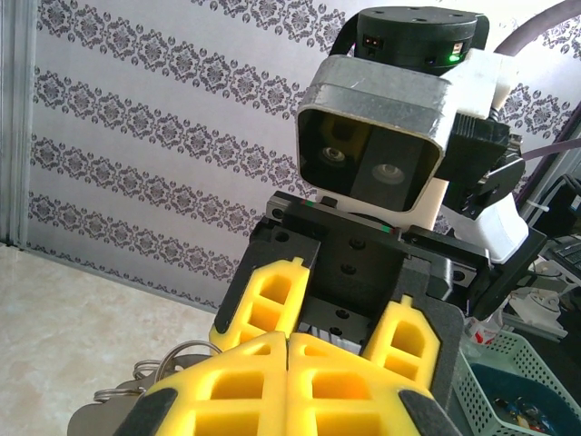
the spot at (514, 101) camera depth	64.8cm
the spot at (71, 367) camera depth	57.3cm
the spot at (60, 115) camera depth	71.3cm
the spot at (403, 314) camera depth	12.9cm
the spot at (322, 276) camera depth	16.9cm
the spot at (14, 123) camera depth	70.5cm
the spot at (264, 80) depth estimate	66.0cm
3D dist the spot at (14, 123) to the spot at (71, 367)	49.1cm
